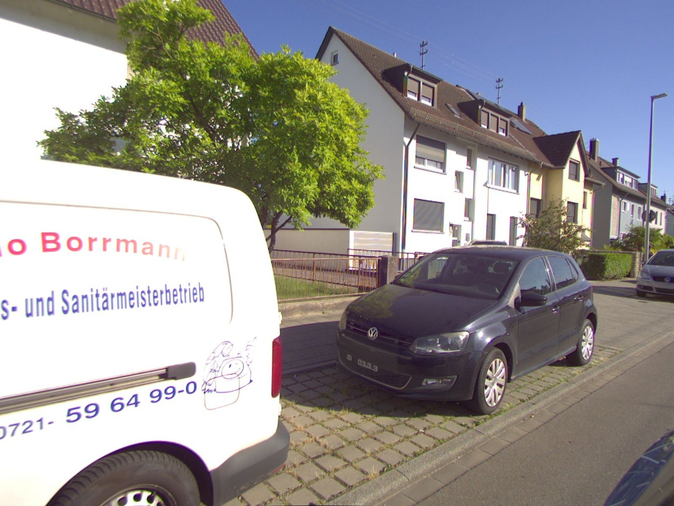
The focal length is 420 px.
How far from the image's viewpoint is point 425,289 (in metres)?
4.38

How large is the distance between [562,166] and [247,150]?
25.8m

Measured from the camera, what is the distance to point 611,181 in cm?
3815

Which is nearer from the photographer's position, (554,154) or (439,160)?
(439,160)

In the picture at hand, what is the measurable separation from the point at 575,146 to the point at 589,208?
25.5 feet

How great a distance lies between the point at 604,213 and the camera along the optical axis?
38512mm

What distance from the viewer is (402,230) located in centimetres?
1797

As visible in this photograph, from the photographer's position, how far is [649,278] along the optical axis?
1271cm

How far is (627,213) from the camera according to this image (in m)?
40.7

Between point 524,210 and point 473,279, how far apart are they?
2274cm

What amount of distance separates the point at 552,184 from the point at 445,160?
38.2 ft

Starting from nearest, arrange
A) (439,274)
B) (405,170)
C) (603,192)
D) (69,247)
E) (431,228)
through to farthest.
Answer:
(69,247)
(439,274)
(405,170)
(431,228)
(603,192)

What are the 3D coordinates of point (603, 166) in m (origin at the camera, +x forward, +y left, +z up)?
(38.85, -24.10, 7.52)

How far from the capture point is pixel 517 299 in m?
4.19

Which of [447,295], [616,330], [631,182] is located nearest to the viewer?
[447,295]

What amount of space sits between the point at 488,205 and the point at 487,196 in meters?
0.46

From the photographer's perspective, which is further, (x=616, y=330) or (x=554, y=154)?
(x=554, y=154)

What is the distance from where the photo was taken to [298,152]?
625 centimetres

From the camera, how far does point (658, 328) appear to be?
793 centimetres

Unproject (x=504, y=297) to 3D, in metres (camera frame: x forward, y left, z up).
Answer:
(4.06, -1.60, -0.40)

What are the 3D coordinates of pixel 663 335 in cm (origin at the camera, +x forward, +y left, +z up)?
(745, -561, -135)

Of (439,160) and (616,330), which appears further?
(439,160)

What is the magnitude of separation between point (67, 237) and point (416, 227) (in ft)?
58.6
